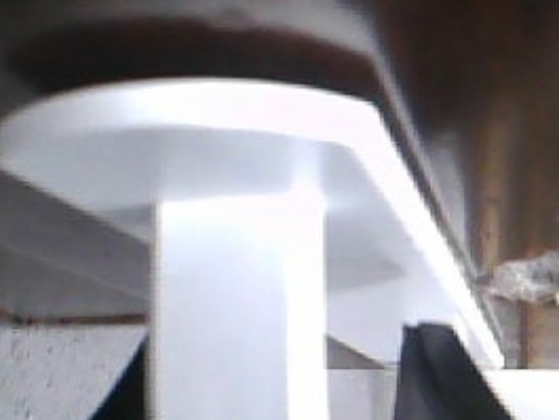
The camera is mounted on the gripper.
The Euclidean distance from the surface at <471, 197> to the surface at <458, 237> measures 2 cm.
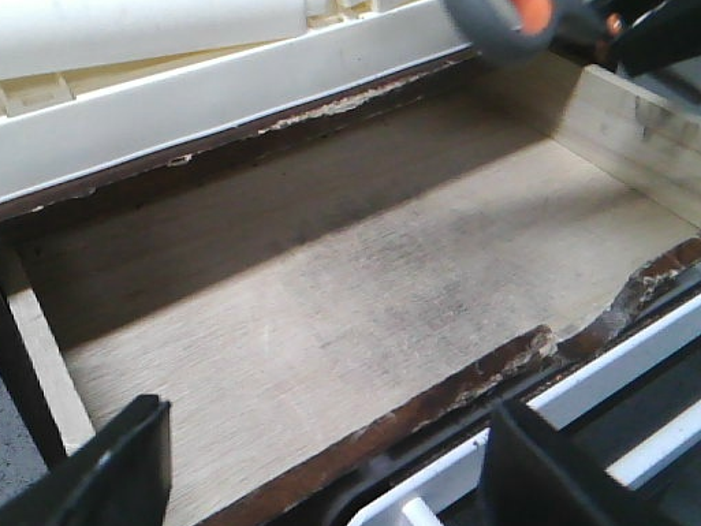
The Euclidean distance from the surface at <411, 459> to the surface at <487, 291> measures 14 cm.
